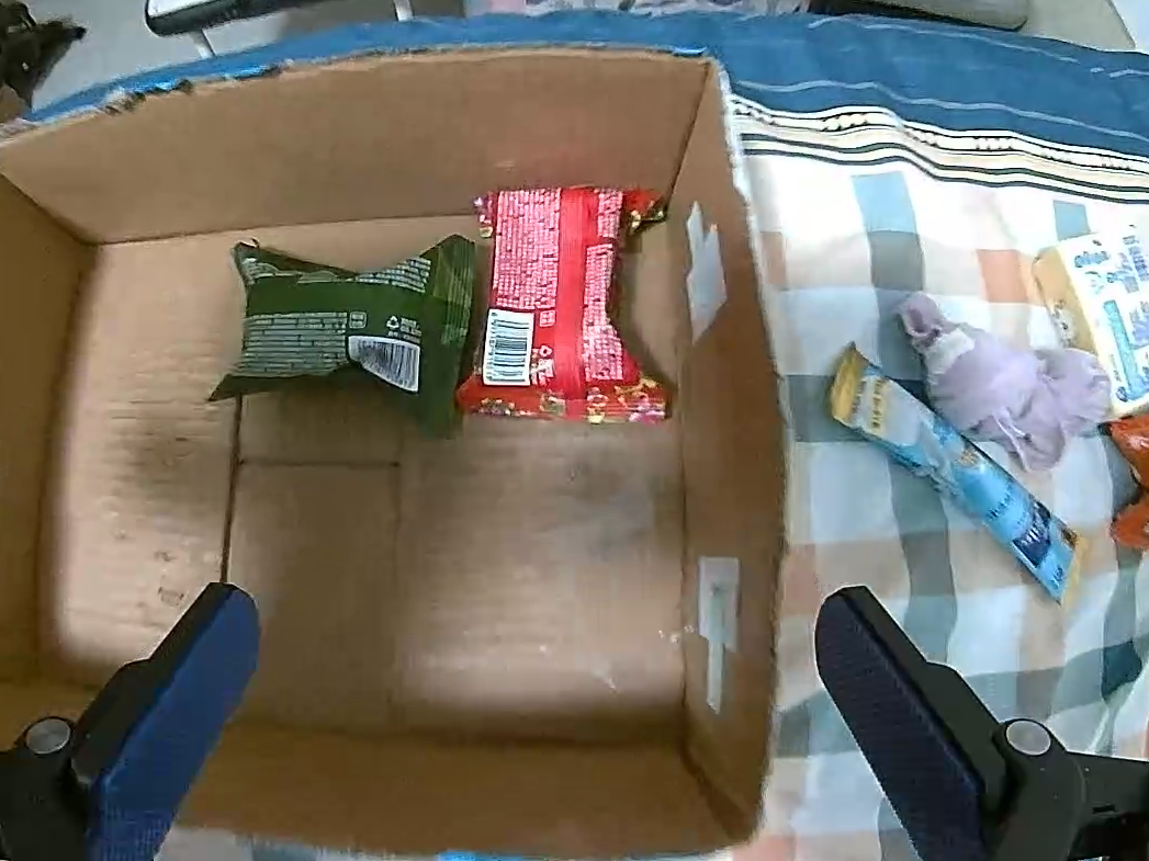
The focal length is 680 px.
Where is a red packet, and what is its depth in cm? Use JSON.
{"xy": [554, 358], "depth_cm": 25.8}
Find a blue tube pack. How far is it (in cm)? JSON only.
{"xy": [878, 407], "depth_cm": 26.7}
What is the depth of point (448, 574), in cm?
26.9
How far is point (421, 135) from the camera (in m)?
0.252
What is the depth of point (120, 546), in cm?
27.5
